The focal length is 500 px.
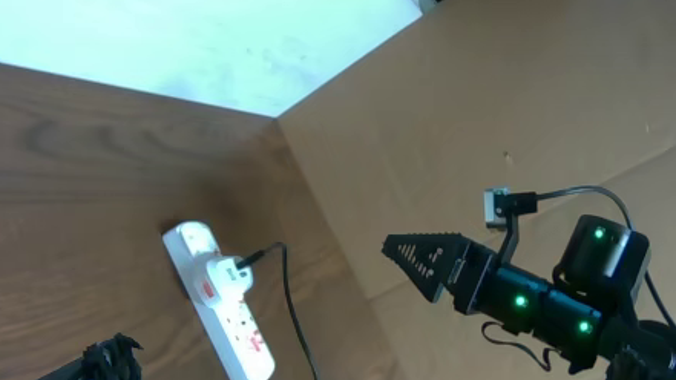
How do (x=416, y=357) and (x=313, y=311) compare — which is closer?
(x=313, y=311)

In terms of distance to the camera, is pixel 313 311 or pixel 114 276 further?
pixel 313 311

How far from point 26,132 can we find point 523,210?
49.0cm

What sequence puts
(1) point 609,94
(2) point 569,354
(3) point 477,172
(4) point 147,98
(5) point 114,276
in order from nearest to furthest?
(2) point 569,354 < (5) point 114,276 < (4) point 147,98 < (1) point 609,94 < (3) point 477,172

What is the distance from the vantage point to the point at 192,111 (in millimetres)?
770

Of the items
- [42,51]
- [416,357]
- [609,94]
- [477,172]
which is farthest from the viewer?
[416,357]

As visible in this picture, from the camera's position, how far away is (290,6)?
678 millimetres

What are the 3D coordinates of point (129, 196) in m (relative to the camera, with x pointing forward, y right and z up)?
(0.575, -0.232, -0.008)

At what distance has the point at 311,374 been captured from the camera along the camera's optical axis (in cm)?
68.9

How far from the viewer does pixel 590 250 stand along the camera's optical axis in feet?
1.389

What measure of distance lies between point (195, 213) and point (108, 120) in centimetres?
15.1

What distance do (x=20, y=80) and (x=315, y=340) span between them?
489 mm

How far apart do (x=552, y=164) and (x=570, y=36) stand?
8.19 inches

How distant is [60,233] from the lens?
0.478m

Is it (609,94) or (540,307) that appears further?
(609,94)

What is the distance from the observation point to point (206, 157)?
741mm

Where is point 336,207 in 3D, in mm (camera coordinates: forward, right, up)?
(966, -1, -35)

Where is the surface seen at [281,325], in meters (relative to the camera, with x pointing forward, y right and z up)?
(0.689, -0.077, -0.187)

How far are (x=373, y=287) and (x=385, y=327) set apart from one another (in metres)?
0.079

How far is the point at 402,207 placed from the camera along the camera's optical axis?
2.996 feet

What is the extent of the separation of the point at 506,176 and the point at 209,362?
0.555 metres

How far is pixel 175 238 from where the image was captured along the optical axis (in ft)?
1.890

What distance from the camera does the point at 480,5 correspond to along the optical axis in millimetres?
832
